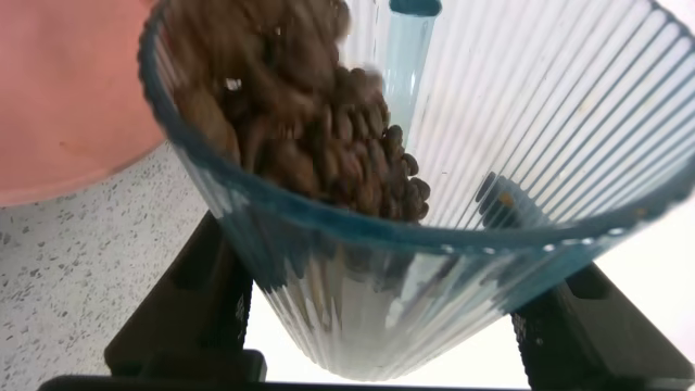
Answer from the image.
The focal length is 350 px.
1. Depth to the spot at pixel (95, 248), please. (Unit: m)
0.188 m
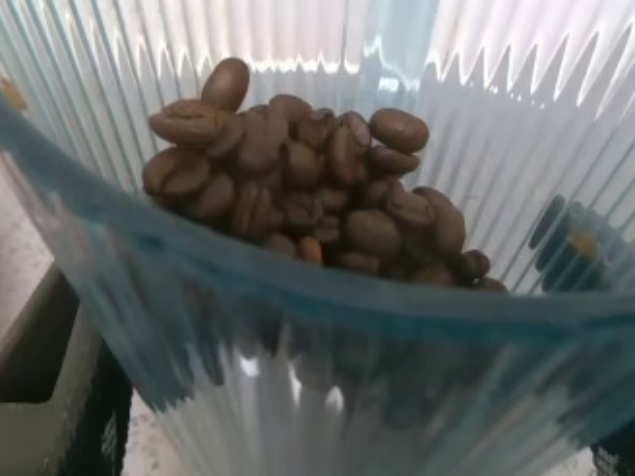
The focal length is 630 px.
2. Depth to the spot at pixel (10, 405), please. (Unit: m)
0.075 m
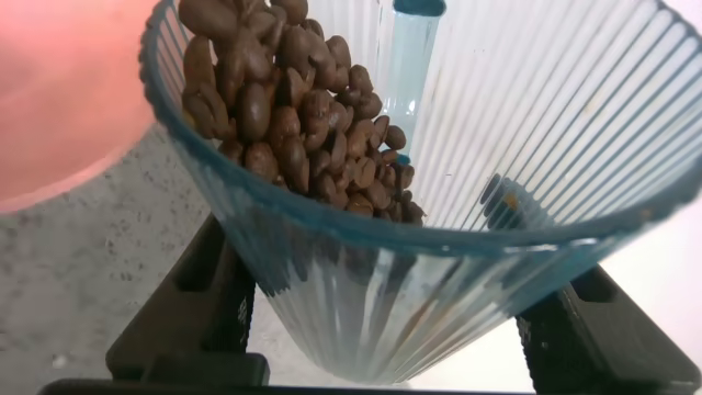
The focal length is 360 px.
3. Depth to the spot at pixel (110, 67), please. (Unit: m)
0.120 m
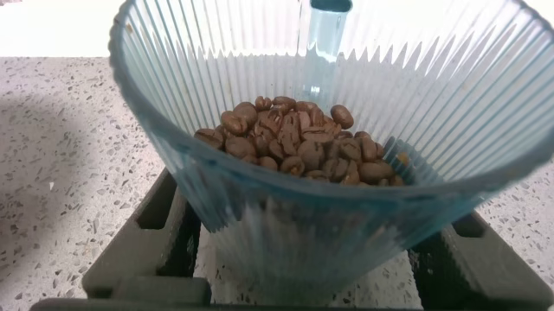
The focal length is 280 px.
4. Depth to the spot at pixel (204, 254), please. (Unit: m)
0.131 m
